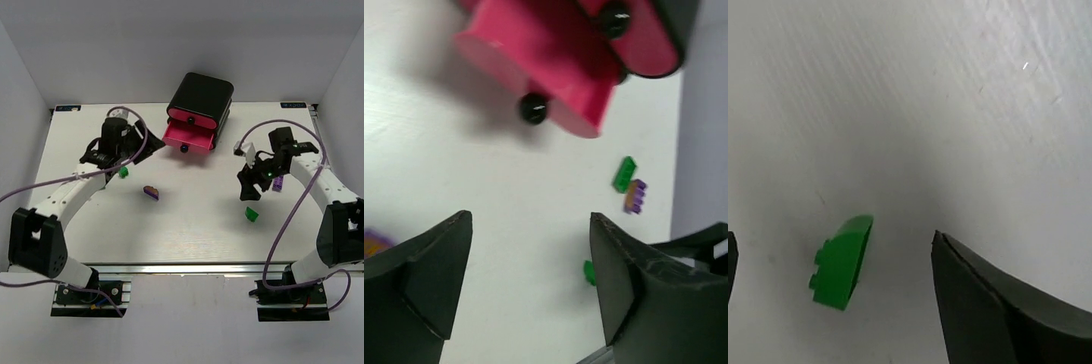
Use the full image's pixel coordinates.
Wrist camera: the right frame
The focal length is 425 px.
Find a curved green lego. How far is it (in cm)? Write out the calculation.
Pixel: (844, 261)
Endpoints: (826, 305), (850, 218)
Apparent size = √((850 - 826)² + (305 - 218)²) = 90 px
Real size ≈ 5.1 cm
Distance = focal length × real size / apparent size = 425 × 5.1 / 90 = 24.1 cm
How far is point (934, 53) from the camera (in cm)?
22.2
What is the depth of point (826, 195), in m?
0.25
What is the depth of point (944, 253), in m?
0.13
